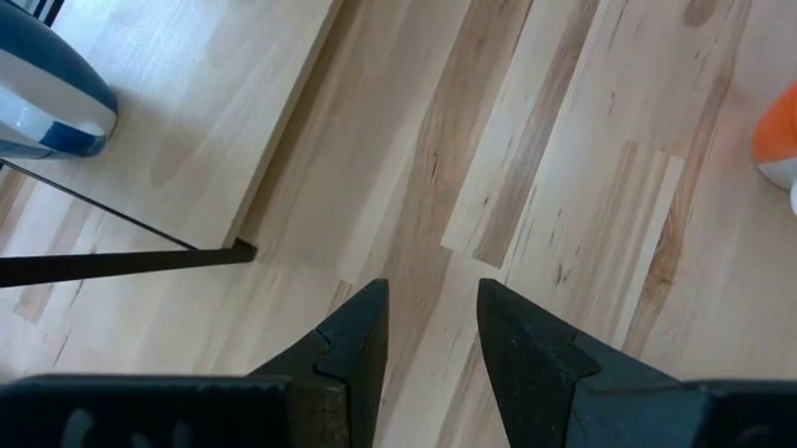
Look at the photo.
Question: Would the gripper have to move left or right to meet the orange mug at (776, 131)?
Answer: Right.

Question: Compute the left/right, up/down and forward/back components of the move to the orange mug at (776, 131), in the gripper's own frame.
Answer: Right: 0.208 meters, up: 0.029 meters, forward: 0.142 meters.

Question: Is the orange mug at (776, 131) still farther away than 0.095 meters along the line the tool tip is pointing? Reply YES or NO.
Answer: YES.

